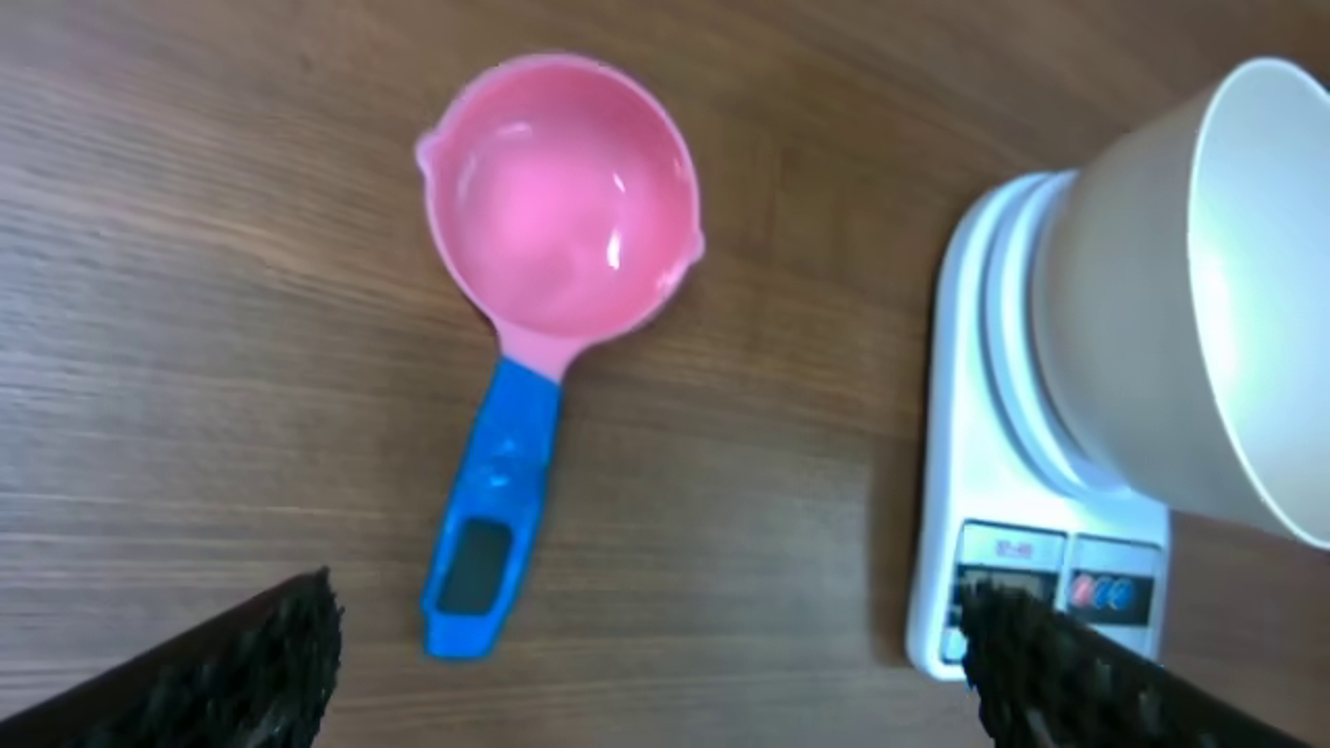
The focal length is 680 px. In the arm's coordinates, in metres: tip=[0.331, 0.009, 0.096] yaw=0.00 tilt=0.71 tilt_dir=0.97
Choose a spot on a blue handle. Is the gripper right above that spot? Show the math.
Blue handle: pixel (495, 510)
Spot straight below the gripper: (505, 536)
Error right in the picture ≈ -0.003 m
Error up in the picture ≈ 0.007 m
Picture right, in the arm's axes = (cos(yaw), sin(yaw)) = (cos(0.00), sin(0.00)) = (1.000, 0.000)
Picture up, in the arm's axes = (-sin(yaw), cos(yaw)) = (0.000, 1.000)
Move = error right × picture right + error up × picture up = -0.003 × (1.000, 0.000) + 0.007 × (0.000, 1.000) = (-0.003, 0.007) m
Goal = tip + move = (0.331, 0.009) + (-0.003, 0.007) = (0.328, 0.016) m
Length of the move = √((-0.003)² + 0.007²) = 0.008 m
Lined up (within 0.02 m)? 0.008 < 0.02, so yes
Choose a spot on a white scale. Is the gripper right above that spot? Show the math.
White scale: pixel (1017, 562)
Spot straight below the gripper: (505, 536)
Error right in the picture ≈ 0.205 m
Error up in the picture ≈ -0.019 m
Picture right, in the arm's axes = (cos(yaw), sin(yaw)) = (cos(0.00), sin(0.00)) = (1.000, 0.000)
Picture up, in the arm's axes = (-sin(yaw), cos(yaw)) = (0.000, 1.000)
Move = error right × picture right + error up × picture up = 0.205 × (1.000, 0.000) + (-0.019) × (0.000, 1.000) = (0.205, -0.019) m
Goal = tip + move = (0.331, 0.009) + (0.205, -0.019) = (0.536, -0.010) m
Length of the move = √(0.205² + (-0.019)²) = 0.206 m
Lined up (within 0.02 m)? 0.206 ≥ 0.02, so no
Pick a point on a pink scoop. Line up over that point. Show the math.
Pink scoop: pixel (557, 198)
Spot straight below the gripper: (505, 536)
Error right in the picture ≈ 0.014 m
Error up in the picture ≈ 0.098 m
Picture right, in the arm's axes = (cos(yaw), sin(yaw)) = (cos(0.00), sin(0.00)) = (1.000, 0.000)
Picture up, in the arm's axes = (-sin(yaw), cos(yaw)) = (0.000, 1.000)
Move = error right × picture right + error up × picture up = 0.014 × (1.000, 0.000) + 0.098 × (0.000, 1.000) = (0.014, 0.098) m
Goal = tip + move = (0.331, 0.009) + (0.014, 0.098) = (0.345, 0.107) m
Length of the move = √(0.014² + 0.098²) = 0.099 m
Lined up to begin with (within 0.02 m)? 0.099 ≥ 0.02, so no
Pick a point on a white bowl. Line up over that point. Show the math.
White bowl: pixel (1227, 294)
Spot straight below the gripper: (505, 536)
Error right in the picture ≈ 0.316 m
Error up in the picture ≈ 0.097 m
Picture right, in the arm's axes = (cos(yaw), sin(yaw)) = (cos(0.00), sin(0.00)) = (1.000, 0.000)
Picture up, in the arm's axes = (-sin(yaw), cos(yaw)) = (0.000, 1.000)
Move = error right × picture right + error up × picture up = 0.316 × (1.000, 0.000) + 0.097 × (0.000, 1.000) = (0.316, 0.097) m
Goal = tip + move = (0.331, 0.009) + (0.316, 0.097) = (0.647, 0.106) m
Length of the move = √(0.316² + 0.097²) = 0.331 m
Lined up to begin with (within 0.02 m)? 0.331 ≥ 0.02, so no
